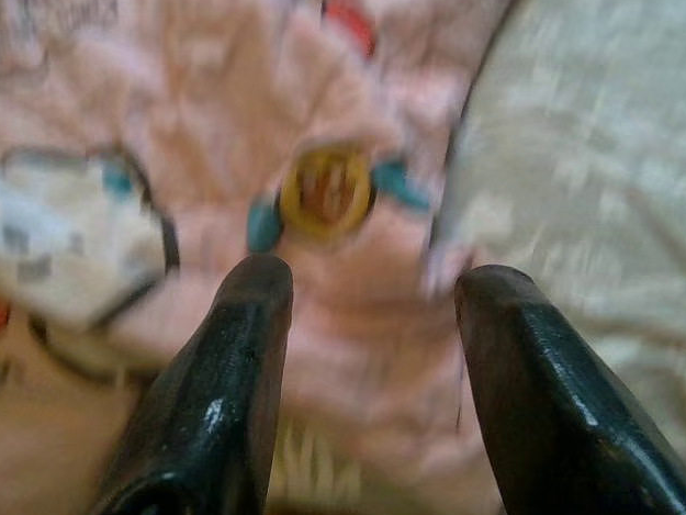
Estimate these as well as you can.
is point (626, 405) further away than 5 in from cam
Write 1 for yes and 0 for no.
0

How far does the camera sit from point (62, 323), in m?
around 0.261 m

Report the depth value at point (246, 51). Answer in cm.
around 32.0 cm

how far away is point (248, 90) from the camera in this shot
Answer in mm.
around 319 mm

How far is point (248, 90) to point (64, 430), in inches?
around 10.2 in

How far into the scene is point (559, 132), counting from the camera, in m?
around 0.399 m

